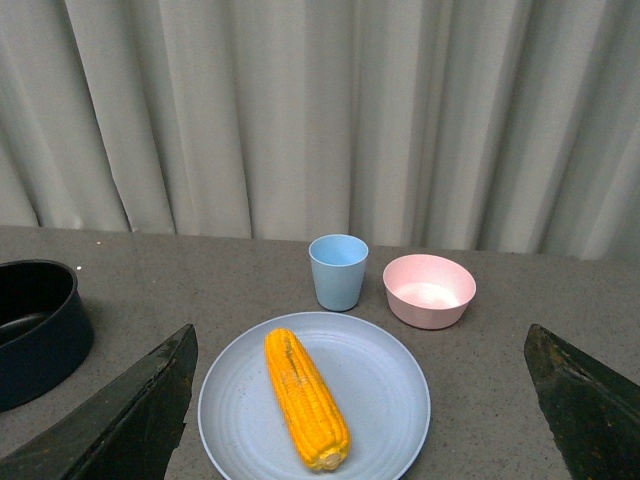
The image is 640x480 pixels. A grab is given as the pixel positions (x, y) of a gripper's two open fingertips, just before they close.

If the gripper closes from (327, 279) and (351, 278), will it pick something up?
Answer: No

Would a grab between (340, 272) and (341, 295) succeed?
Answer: Yes

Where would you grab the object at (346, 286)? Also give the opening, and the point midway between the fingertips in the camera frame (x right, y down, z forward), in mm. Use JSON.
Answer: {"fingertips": [[304, 280], [373, 281]], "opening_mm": 88, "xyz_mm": [24, 46, 512]}

